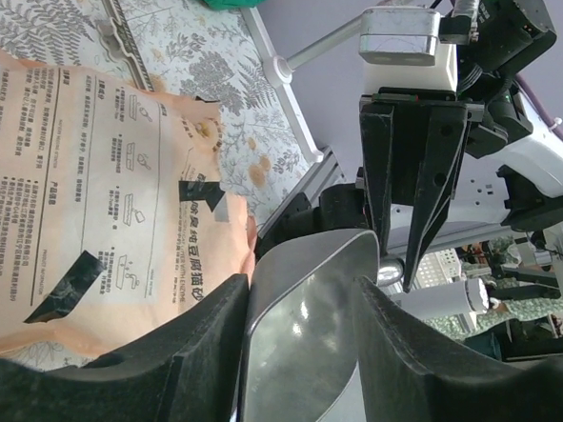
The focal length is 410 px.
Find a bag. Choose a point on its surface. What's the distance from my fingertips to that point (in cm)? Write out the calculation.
Where the fingertips would meet: at (300, 276), depth: about 14.9 cm
Bag: at (72, 222), depth: about 27.8 cm
Forward = object depth - fingertip depth = 27.8 - 14.9 = 12.9 cm
Right of the fingertips: about -15.7 cm
Down from the fingertips: about -2.0 cm
Straight-line distance = sqrt(forward^2 + right^2 + down^2) = sqrt(12.9^2 + (-15.7)^2 + (-2.0)^2) = 20.4 cm
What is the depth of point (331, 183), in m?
0.874
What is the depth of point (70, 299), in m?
0.267
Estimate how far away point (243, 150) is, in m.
0.639
